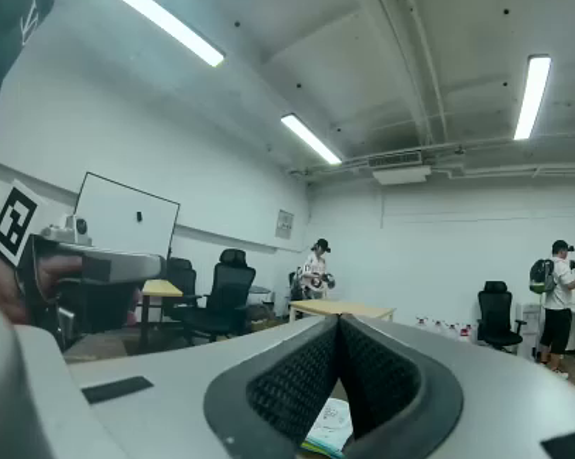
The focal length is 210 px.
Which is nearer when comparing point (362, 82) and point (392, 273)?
point (362, 82)

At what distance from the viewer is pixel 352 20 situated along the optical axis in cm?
153.5

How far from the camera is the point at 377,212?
12.878ft

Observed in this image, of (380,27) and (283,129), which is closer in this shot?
(380,27)

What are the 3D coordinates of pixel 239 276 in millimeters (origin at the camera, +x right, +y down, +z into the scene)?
(-577, 551, 2573)

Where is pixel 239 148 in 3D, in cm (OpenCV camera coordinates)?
(-89.0, -140.7, 369.7)

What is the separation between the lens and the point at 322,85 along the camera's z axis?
8.153ft

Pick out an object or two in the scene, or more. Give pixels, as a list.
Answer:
- pouch (327,422)

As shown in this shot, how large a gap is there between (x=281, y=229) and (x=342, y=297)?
1.868 meters

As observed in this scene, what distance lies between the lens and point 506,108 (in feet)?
5.868

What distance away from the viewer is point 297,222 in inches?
191.36

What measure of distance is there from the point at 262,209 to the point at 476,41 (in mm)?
4220

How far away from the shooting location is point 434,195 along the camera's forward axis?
3.208 m

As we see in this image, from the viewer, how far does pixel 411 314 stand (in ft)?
10.138

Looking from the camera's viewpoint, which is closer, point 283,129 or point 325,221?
point 283,129

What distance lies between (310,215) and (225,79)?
339.3 cm

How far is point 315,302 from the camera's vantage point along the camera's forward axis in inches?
102.38

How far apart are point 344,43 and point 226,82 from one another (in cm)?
172.9
